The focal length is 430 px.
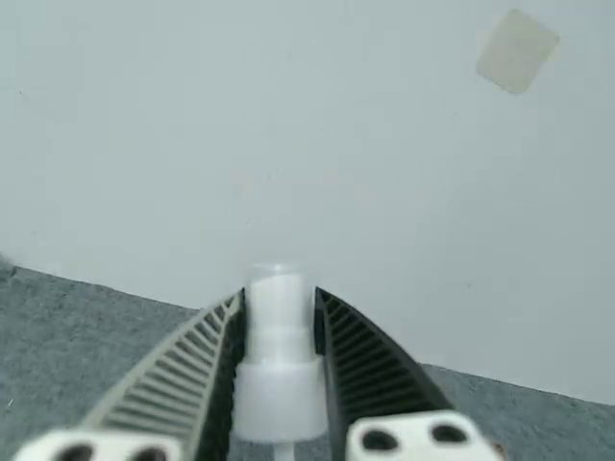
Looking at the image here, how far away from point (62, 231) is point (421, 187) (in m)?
0.381

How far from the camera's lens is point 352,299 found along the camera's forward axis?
525 mm

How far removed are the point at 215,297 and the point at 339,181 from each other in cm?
20.0

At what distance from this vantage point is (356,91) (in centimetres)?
40.7

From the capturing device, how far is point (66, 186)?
17.12 inches

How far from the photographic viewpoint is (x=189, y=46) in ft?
1.244

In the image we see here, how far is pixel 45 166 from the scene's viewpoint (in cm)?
42.4

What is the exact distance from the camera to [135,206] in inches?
17.66

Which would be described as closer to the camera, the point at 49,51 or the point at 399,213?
the point at 49,51

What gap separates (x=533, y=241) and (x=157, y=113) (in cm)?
43.1

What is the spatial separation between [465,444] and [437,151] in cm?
40.3

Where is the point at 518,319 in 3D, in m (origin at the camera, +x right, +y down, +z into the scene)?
(0.272, 0.111, 0.559)

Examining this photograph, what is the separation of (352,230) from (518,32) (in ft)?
0.793

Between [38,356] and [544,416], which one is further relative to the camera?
[544,416]

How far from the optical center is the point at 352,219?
473 mm

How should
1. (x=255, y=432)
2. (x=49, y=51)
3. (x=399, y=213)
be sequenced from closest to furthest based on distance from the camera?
1. (x=255, y=432)
2. (x=49, y=51)
3. (x=399, y=213)

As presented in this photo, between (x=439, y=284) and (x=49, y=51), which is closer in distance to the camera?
(x=49, y=51)

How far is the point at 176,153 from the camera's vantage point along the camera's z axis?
0.424 meters

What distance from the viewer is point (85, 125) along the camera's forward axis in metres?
0.407

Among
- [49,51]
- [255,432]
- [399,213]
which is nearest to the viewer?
[255,432]

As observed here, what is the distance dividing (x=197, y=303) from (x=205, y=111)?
22.5cm

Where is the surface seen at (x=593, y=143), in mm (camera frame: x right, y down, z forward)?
(296, -92, 448)

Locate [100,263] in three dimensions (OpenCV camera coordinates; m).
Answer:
(-0.226, 0.034, 0.477)
